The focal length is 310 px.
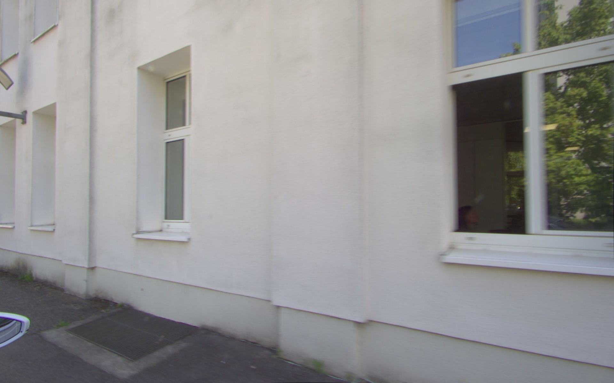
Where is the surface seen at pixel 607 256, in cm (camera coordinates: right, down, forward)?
(203, 39, 213)

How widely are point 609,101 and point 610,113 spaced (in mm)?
574

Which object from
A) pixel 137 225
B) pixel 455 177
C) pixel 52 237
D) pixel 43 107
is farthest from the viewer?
pixel 43 107

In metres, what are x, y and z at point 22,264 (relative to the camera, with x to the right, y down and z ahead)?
(-5.89, 1.34, 6.50)

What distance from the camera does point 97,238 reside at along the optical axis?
16.2 ft

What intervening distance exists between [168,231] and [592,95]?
6.88m

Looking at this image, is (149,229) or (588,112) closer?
(149,229)

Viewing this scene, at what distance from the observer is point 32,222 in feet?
20.7

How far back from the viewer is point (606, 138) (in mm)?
5643

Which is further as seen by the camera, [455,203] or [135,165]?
[135,165]

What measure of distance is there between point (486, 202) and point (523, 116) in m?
1.75

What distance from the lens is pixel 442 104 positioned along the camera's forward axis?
230 centimetres

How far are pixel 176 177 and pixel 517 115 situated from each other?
6.29 meters

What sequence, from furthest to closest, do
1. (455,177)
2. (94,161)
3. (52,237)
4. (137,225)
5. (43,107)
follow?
(43,107)
(52,237)
(94,161)
(137,225)
(455,177)

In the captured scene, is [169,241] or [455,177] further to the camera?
[169,241]

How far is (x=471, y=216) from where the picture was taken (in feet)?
12.5

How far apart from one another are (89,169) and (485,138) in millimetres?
7437

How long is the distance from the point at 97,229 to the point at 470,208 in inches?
211

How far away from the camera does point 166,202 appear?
4.69 m

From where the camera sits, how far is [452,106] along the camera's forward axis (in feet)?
8.75

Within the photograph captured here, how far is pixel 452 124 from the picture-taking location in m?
2.66

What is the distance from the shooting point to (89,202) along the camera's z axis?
4.89m

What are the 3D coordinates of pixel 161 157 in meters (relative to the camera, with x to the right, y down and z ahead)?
(-2.18, -0.57, 4.71)
